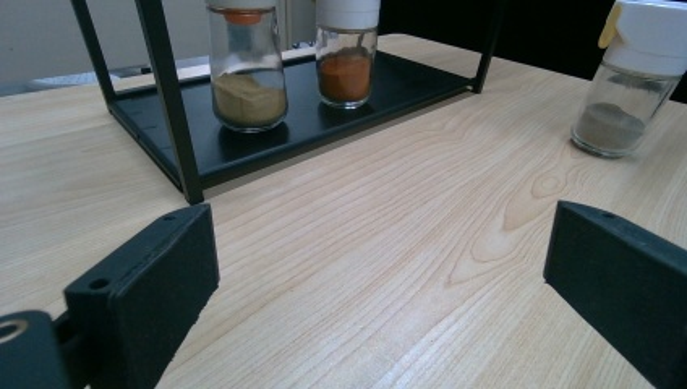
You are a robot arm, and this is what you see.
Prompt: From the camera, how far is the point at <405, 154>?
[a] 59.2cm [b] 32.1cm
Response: b

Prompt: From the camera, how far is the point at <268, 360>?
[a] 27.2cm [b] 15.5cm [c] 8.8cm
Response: b

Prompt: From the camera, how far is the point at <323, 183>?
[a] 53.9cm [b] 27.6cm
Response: b

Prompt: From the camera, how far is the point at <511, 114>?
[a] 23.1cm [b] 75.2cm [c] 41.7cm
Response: c

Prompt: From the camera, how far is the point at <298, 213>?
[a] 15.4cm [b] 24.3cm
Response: b

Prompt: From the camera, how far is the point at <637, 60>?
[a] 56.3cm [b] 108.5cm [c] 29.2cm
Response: c

